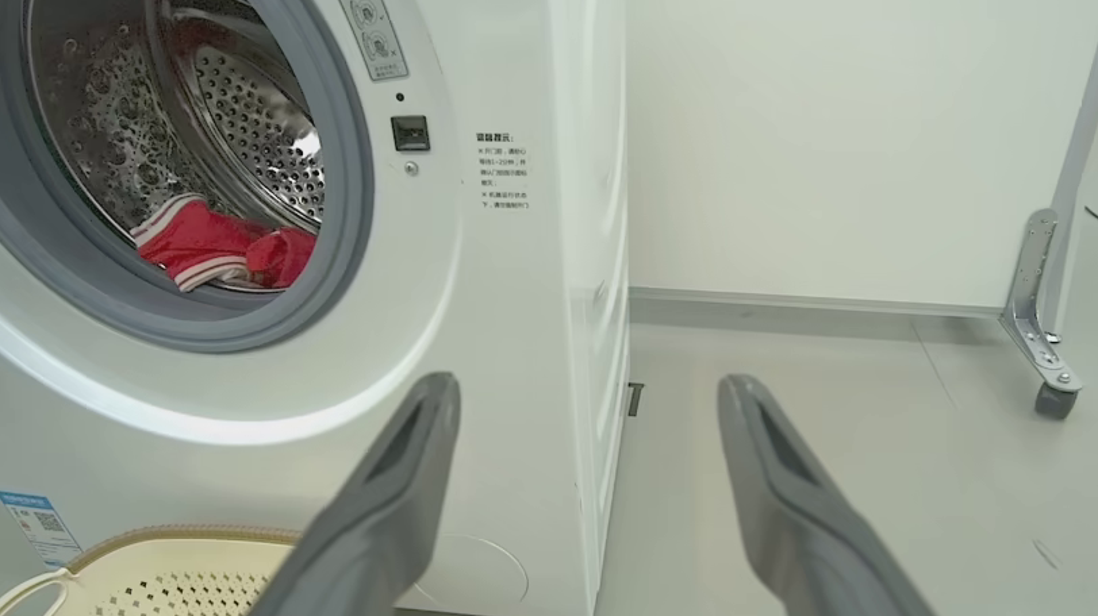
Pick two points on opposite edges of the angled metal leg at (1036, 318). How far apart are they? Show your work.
Physical span ≈ 24.5 cm
Opposite edges: (1025, 238), (1051, 416)
Apparent span = sqrt((1051 - 1025)^2 + (416 - 238)^2) = 180 px
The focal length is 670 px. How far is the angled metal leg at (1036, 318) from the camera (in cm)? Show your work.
Distance = focal length * physical span / apparent span = 670 * 24.5 / 180 = 91.2 cm
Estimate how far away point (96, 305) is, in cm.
50.3
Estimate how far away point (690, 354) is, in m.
1.04
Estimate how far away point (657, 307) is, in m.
1.18
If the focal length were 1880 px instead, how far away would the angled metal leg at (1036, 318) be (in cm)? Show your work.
Distance = focal length * physical span / apparent span = 1880 * 24.5 / 180 = 255.9 cm
